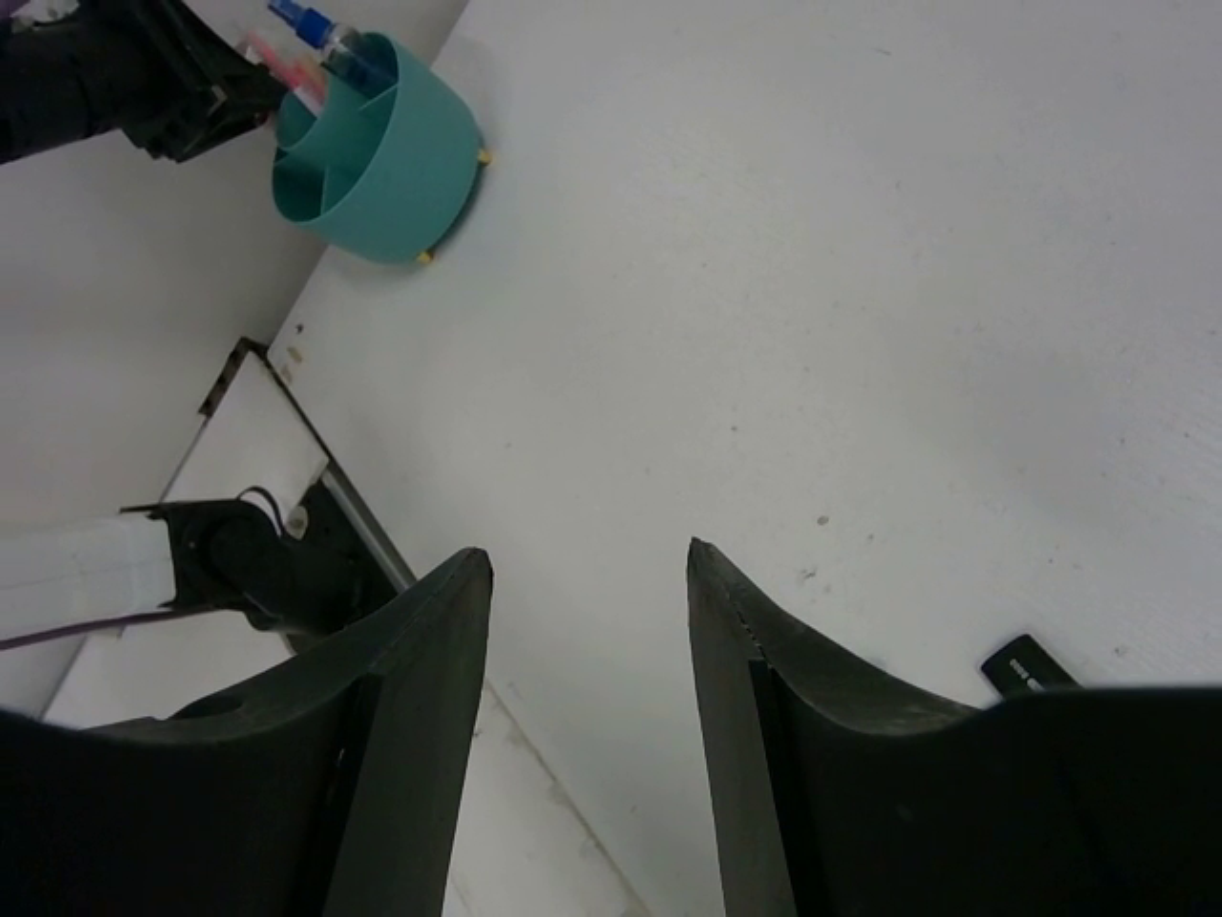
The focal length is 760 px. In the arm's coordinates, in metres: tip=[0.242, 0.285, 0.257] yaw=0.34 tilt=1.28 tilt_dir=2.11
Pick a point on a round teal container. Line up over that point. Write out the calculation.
Round teal container: pixel (375, 172)
Going straight down, the gripper lands at: (908, 651)
Gap right in the image ≈ -0.268 m
Gap up in the image ≈ 0.318 m
Image right, in the arm's axes = (cos(yaw), sin(yaw)) = (cos(0.34), sin(0.34)) = (0.943, 0.333)
Image up, in the arm's axes = (-sin(yaw), cos(yaw)) = (-0.333, 0.943)
Move = gap right · image right + gap up · image up = -0.268 · (0.943, 0.333) + 0.318 · (-0.333, 0.943) = (-0.359, 0.211) m
Goal = tip + move = (0.242, 0.285) + (-0.359, 0.211) = (-0.117, 0.496) m
Length of the move = √((-0.359)² + 0.211²) = 0.416 m
Lined up already (within 0.02 m)? 0.416 ≥ 0.02, so no
